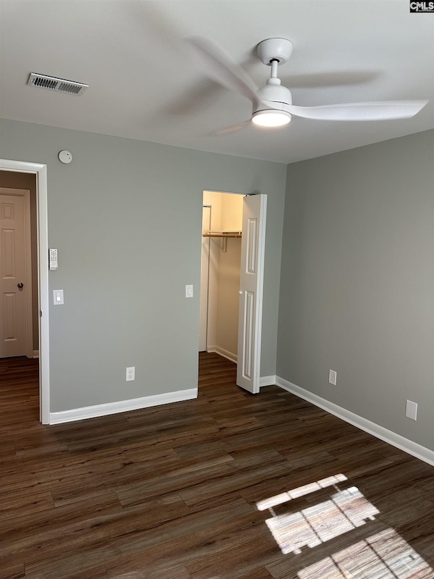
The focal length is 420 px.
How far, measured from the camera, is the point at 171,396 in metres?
4.16

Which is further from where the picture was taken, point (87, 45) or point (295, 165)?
point (295, 165)

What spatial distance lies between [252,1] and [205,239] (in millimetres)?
4382

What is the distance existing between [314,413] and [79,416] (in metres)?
2.19

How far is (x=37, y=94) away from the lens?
259cm

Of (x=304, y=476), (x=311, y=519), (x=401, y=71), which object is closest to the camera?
(x=401, y=71)

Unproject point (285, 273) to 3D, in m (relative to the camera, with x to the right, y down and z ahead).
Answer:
(0.76, -0.18, 4.62)

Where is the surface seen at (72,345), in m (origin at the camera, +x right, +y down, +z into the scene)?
(-1.26, 0.48, 3.62)

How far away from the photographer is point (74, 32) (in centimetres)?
179

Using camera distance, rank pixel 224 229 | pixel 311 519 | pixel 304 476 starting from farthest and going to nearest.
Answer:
pixel 224 229, pixel 304 476, pixel 311 519

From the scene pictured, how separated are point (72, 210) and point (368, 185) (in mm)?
2533

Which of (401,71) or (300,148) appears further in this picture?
(300,148)

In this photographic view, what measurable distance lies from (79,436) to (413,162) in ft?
11.2

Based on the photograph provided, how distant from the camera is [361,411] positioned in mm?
3717

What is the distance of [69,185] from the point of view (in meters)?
3.47

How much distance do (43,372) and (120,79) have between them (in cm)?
242

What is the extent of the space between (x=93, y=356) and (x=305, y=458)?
6.52ft

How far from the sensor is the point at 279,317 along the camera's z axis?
185 inches

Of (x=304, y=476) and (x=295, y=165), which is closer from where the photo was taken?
(x=304, y=476)

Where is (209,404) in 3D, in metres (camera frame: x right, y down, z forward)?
(-0.07, 1.14, 4.15)

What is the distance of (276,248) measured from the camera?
4.63 meters

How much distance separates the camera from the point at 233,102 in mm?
2566

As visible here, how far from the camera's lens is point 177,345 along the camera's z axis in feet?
13.6
